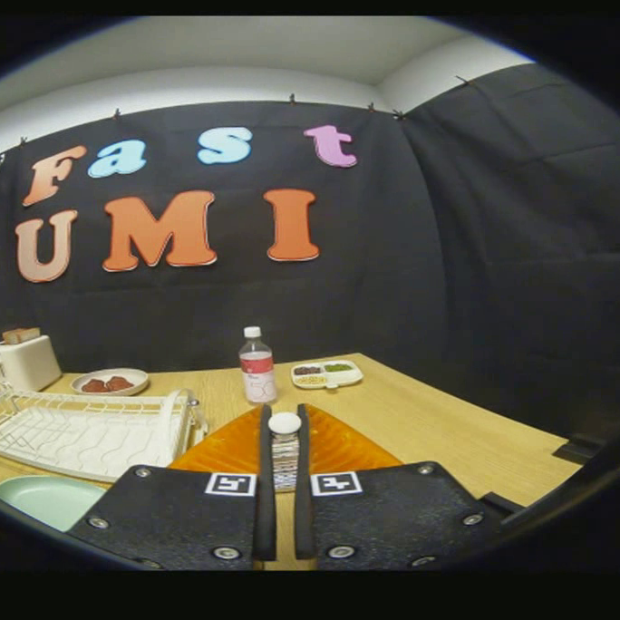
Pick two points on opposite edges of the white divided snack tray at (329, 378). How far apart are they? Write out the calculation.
Real span ~ 16.4 cm
Edge pixels: (290, 374), (362, 374)
Span in pixels = 362 - 290 = 72 px
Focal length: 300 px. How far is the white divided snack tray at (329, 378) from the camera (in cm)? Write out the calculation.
Depth = focal length * real span / span in pixels = 300 * 16.4 / 72 = 68.3 cm
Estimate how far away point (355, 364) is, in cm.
72.5
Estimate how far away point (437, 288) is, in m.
0.89
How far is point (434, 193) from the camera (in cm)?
86.1
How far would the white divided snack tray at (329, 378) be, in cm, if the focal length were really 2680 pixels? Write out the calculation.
Depth = focal length * real span / span in pixels = 2680 * 16.4 / 72 = 610.4 cm
